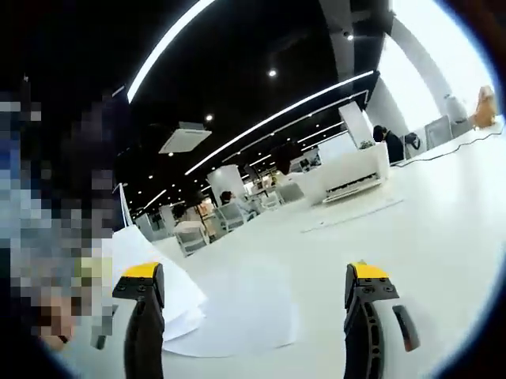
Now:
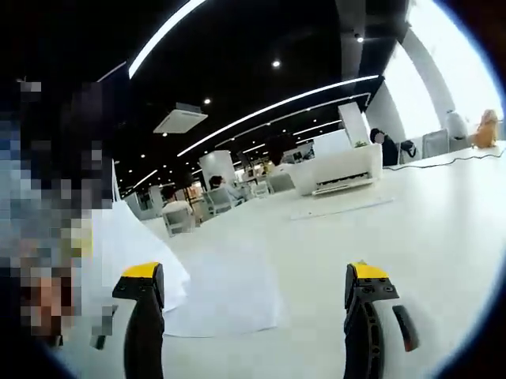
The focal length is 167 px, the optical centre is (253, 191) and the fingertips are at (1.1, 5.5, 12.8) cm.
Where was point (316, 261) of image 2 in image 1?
[331, 273]
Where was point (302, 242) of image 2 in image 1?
[316, 254]
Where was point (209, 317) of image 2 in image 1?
[228, 337]
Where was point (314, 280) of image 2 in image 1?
[329, 293]
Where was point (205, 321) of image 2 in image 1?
[224, 341]
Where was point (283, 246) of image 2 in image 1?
[298, 260]
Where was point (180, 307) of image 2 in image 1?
[199, 329]
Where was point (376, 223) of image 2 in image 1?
[388, 226]
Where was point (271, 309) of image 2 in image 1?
[287, 326]
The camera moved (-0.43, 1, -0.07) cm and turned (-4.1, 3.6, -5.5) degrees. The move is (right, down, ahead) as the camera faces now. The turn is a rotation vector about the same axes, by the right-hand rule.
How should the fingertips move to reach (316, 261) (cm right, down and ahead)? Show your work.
In image 1: (331, 273)
Lens distortion: too large to triangulate
Depth ~ 20.3 cm
Right of the camera ~ 8.6 cm
Down from the camera ~ 9.6 cm
From the fingertips = (right, down, depth) - fingertips = (8.6, 9.6, 20.3) - (1.1, 5.5, 12.8) = (7.5, 4.1, 7.5) cm
Between the fingers? no
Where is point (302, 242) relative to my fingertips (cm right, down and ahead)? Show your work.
In image 1: (316, 254)
Lens distortion: small
Without the rotation = (316, 254) rotated by (4.1, -3.6, 5.5) degrees = (297, 245)
Shift in x = 297 - 302 = -5 px, too small to triangulate
Depth ~ 27.9 cm
Right of the camera ~ 8.7 cm
Down from the camera ~ 9.1 cm
From the fingertips = (right, down, depth) - fingertips = (8.7, 9.1, 27.9) - (1.1, 5.5, 12.8) = (7.6, 3.6, 15.1) cm
Between the fingers? no
